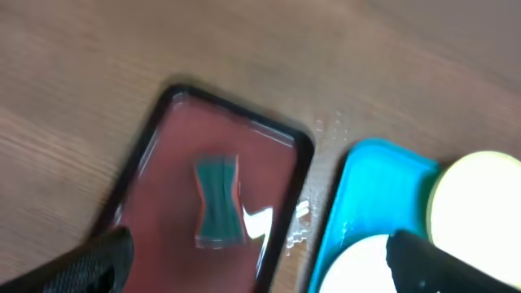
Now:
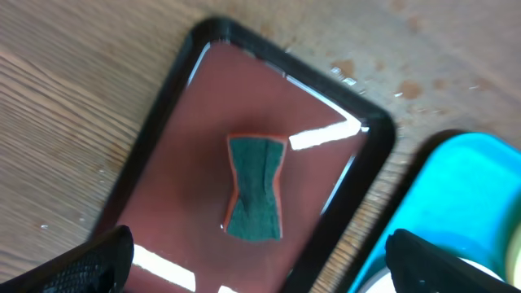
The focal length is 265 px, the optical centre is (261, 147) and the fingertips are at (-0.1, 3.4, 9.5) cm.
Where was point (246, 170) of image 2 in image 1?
[209, 183]
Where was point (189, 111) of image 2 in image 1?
[162, 150]
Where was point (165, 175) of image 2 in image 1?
[144, 202]
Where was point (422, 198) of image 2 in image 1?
[351, 192]
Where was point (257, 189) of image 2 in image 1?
[219, 196]
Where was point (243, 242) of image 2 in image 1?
[213, 249]
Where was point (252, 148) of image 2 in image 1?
[212, 165]
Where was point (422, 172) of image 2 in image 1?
[346, 172]
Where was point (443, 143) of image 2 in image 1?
[353, 148]
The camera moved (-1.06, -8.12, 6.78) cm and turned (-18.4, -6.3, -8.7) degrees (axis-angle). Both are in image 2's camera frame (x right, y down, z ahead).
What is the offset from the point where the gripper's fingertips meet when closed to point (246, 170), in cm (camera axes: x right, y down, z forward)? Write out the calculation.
Match in image 1: (209, 183)
Lens distortion: small
With the camera's turn undone = (209, 183) rotated by (18.4, 6.3, 8.7) degrees = (240, 91)
Disparity in y = 91 − 170 = -79 px
Pixels from centre = 91 − 147 = -56 px
Depth = (focal length × move down − pixels from centre × move ahead) ÷ disparity = (265 × (-8.12) − (-56) × 6.78) ÷ (-79) = (-2151.8 − (-379.68)) ÷ (-79) = -1772.12 ÷ (-79) = 22.4 cm
Right of the camera = (x − centre x) × depth ÷ focal length = (246 − 261) × 22.4 ÷ 265 = -1.3 cm
Down from the camera = (y − centre y) × depth ÷ focal length = (170 − 147) × 22.4 ÷ 265 = 1.9 cm
Offset = (right, down, depth) − fingertips = (-1.3, 1.9, 22.4) − (-0.1, 3.4, 9.5) = (-1.2, -1.5, 12.9) cm
Between the fingers? no
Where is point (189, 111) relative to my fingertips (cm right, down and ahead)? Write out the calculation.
Match in image 1: (162, 150)
Lens distortion: small
With the camera's turn undone = (162, 150) rotated by (18.4, 6.3, 8.7) degrees = (197, 50)
Disparity in y = 50 − 111 = -61 px
Pixels from centre = 50 − 147 = -97 px
Depth = (focal length × move down − pixels from centre × move ahead) ÷ disparity = (265 × (-8.12) − (-97) × 6.78) ÷ (-61) = (-2151.8 − (-657.66)) ÷ (-61) = -1494.14 ÷ (-61) = 24.5 cm
Right of the camera = (x − centre x) × depth ÷ focal length = (189 − 261) × 24.5 ÷ 265 = -6.7 cm
Down from the camera = (y − centre y) × depth ÷ focal length = (111 − 147) × 24.5 ÷ 265 = -3.3 cm
Offset = (right, down, depth) − fingertips = (-6.7, -3.3, 24.5) − (-0.1, 3.4, 9.5) = (-6.6, -6.7, 15.0) cm
Between the fingers? no
